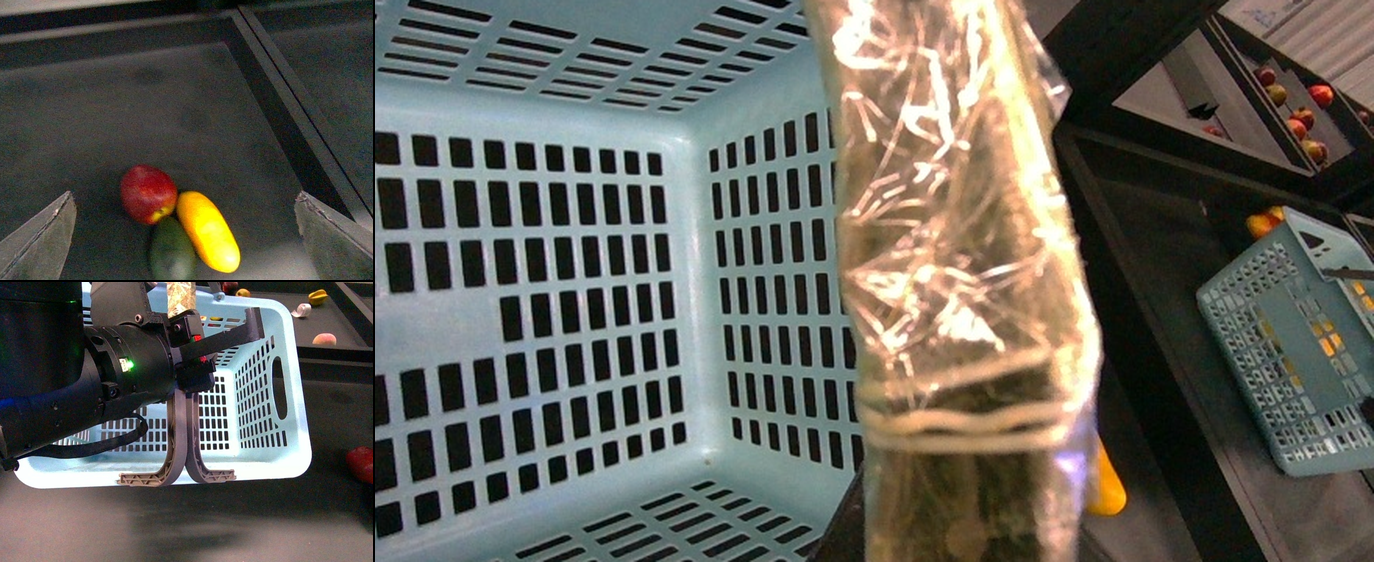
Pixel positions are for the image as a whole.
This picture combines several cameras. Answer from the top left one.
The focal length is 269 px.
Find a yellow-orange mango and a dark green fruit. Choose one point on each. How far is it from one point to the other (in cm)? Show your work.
Yellow-orange mango: at (208, 231), depth ≈ 35.1 cm
Dark green fruit: at (171, 254), depth ≈ 33.6 cm
Offset in the image plane ≈ 5.5 cm
Depth offset = 35.1 - 33.6 = 1.5 cm
Total distance = √(offset in the image plane² + depth offset²) = √(5.5² + 1.5²) = 5.7 cm
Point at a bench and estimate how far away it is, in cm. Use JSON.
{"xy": [78, 128], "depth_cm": 51.4}
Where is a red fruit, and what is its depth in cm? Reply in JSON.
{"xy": [148, 193], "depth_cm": 37.0}
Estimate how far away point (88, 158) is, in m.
0.48
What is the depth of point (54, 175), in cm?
45.9
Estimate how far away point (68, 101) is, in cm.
55.2
